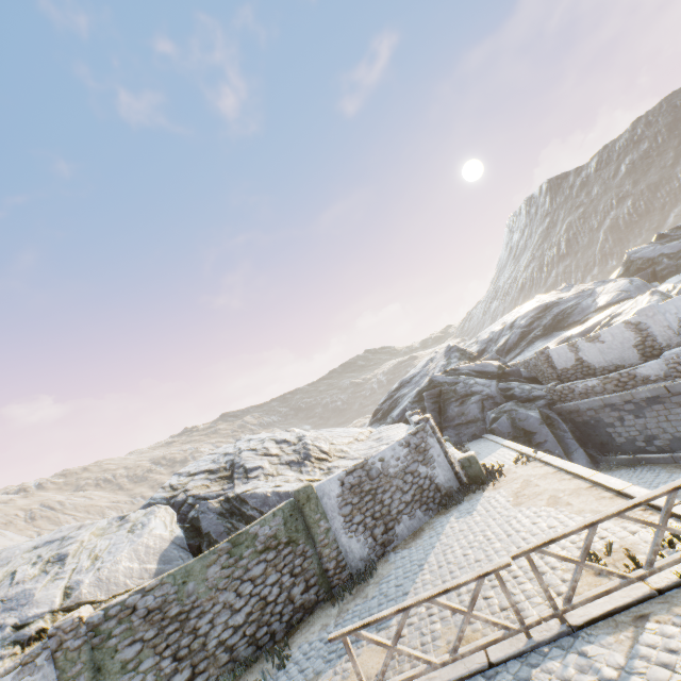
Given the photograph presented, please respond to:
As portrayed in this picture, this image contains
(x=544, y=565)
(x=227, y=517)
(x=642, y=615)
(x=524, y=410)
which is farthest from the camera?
(x=524, y=410)

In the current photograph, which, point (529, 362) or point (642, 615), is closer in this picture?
point (642, 615)

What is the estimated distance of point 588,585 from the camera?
6.14 metres

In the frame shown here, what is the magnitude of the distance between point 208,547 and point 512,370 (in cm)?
2021

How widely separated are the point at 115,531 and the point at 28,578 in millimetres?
2638

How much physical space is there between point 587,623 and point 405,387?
2711cm

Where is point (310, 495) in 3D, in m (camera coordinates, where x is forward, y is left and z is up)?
(11.02, 0.98, -5.01)

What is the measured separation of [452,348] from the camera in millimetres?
31688

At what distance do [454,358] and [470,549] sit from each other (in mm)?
22748

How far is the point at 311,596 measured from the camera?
10.1 meters

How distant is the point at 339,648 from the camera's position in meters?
7.75

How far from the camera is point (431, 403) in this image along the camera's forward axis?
943 inches

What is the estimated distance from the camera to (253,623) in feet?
30.4

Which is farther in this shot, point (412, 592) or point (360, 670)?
point (412, 592)

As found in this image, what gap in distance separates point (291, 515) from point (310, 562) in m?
1.45

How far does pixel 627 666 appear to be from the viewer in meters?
4.56

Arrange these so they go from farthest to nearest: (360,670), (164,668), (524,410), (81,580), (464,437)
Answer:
(464,437) → (524,410) → (81,580) → (164,668) → (360,670)

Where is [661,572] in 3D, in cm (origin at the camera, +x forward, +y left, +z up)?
(563, -530, -384)

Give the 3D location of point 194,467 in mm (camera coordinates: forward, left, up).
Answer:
(21094, 9064, -7877)

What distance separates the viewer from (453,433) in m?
22.6

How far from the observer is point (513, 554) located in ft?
19.1

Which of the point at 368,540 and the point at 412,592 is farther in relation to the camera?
the point at 368,540

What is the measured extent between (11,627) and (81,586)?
1.45 m
